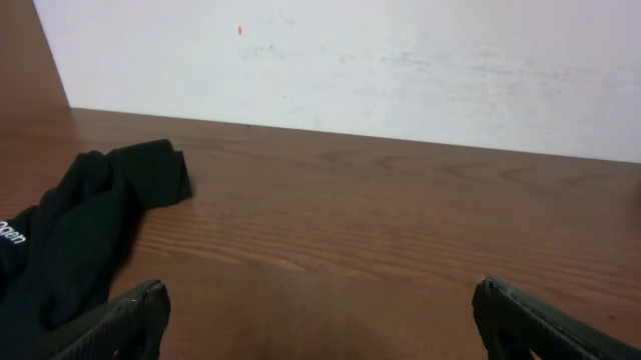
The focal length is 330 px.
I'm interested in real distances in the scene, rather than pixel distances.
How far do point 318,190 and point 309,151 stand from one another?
0.383ft

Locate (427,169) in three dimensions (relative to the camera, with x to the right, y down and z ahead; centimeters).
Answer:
(16.7, -1.7, 52.4)

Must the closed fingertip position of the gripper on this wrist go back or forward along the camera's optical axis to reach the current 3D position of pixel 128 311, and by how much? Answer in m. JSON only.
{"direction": "back", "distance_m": 0.019}

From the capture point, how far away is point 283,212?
0.401m

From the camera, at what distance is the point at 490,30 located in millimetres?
513

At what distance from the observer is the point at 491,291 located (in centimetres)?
8.7

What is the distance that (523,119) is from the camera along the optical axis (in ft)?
1.906

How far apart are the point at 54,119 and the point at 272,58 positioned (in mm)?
410

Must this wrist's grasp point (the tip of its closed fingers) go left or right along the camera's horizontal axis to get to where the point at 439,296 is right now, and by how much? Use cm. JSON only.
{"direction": "right", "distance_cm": 11.1}

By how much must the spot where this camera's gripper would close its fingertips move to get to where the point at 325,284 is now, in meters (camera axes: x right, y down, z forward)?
(0.003, 0.066, 0.215)

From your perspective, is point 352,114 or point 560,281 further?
point 352,114

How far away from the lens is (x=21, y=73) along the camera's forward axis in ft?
1.784

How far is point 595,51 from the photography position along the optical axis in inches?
20.26

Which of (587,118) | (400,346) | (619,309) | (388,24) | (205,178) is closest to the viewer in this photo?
(400,346)

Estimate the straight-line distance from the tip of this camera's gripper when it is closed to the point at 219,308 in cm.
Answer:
21.7

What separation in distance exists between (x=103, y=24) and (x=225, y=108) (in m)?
0.246

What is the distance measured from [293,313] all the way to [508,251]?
0.837 ft

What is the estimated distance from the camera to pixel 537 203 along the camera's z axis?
18.10 inches

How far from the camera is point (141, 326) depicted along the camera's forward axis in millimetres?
82

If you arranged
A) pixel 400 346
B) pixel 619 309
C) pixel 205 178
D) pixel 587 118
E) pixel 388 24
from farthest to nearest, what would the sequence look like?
pixel 587 118, pixel 388 24, pixel 205 178, pixel 619 309, pixel 400 346

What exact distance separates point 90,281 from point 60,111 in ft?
1.698

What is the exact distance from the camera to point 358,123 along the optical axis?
612mm

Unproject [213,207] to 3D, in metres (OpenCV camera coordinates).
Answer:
(-0.134, 0.033, 0.398)

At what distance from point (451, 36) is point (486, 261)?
36.5 cm

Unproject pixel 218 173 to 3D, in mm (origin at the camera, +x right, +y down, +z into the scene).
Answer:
(-149, -10, 465)
